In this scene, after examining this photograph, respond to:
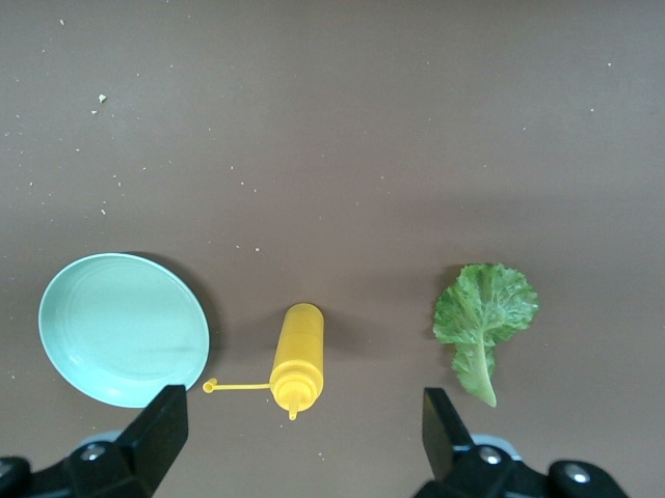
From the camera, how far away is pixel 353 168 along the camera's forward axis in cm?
43.8

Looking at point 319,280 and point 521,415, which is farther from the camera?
point 521,415

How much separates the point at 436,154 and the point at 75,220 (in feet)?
1.354

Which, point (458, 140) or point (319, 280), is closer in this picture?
point (458, 140)

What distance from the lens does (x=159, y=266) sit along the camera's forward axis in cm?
44.4

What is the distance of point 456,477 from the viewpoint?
3.74 inches

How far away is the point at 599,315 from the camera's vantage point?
0.483 meters

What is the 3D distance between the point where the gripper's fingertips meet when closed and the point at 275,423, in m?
0.405

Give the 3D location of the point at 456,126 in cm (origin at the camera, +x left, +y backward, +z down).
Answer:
(-12.9, -42.6, -13.3)

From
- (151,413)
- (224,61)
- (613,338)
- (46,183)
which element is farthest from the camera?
(613,338)

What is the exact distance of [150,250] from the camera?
0.463 meters

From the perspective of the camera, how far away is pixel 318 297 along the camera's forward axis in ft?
1.569

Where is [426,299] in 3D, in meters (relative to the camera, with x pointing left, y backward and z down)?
(-0.109, -0.479, 0.058)

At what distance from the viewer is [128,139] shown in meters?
0.430

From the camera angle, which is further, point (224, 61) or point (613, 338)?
point (613, 338)

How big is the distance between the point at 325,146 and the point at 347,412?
0.335 metres

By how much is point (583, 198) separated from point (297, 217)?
1.052ft

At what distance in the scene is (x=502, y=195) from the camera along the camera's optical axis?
446mm

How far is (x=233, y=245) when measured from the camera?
0.461 meters

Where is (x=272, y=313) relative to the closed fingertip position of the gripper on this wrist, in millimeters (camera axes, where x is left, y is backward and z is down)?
(64, -320, 16)

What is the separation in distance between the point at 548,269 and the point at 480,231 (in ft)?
0.312

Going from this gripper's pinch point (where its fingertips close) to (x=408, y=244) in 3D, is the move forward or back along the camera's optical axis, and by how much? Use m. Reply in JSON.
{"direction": "forward", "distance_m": 0.297}

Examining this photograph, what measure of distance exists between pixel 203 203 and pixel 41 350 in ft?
0.944

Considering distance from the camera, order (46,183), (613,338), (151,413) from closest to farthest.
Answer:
(151,413), (46,183), (613,338)

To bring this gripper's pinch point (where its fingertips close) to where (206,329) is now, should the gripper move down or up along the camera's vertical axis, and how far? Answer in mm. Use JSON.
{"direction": "down", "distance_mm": 31}

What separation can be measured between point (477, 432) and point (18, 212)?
2.044ft

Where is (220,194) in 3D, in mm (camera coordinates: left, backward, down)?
(127, -446, -63)
